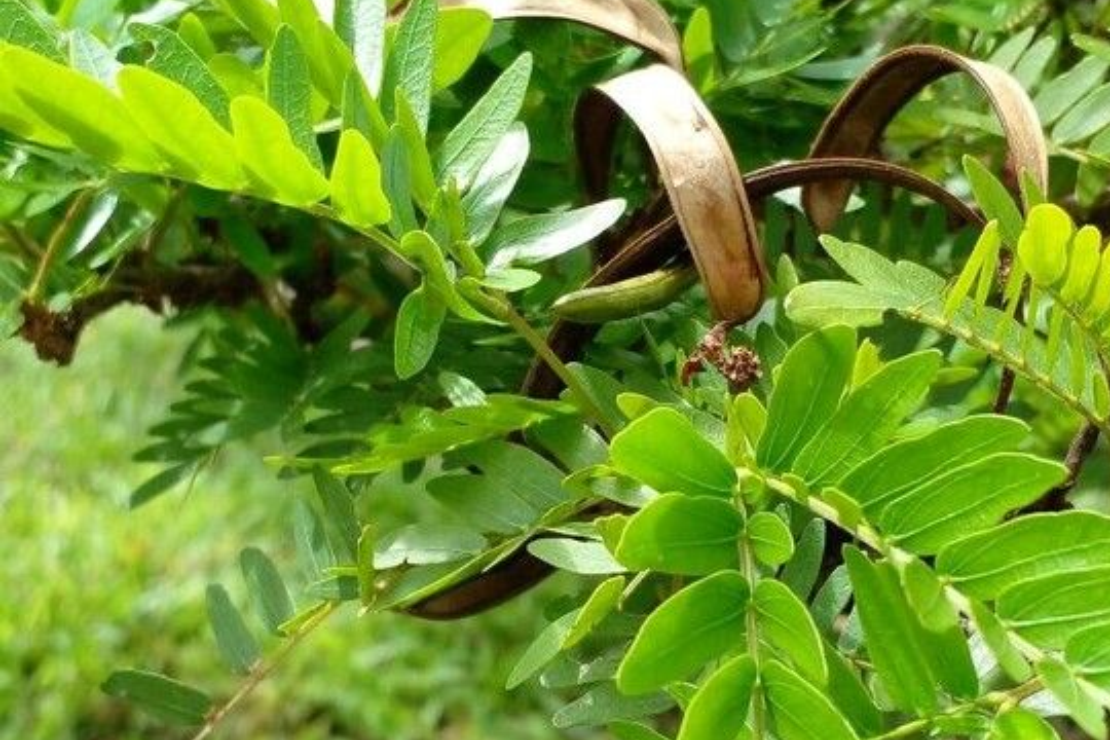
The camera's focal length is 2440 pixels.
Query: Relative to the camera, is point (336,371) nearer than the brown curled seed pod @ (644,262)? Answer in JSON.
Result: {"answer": false}
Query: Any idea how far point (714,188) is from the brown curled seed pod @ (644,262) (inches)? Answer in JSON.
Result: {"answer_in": 1.1}
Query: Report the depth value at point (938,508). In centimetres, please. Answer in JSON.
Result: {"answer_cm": 35.0}
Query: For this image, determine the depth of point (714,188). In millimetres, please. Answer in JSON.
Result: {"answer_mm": 382}
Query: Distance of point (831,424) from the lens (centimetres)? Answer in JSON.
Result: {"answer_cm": 35.7}
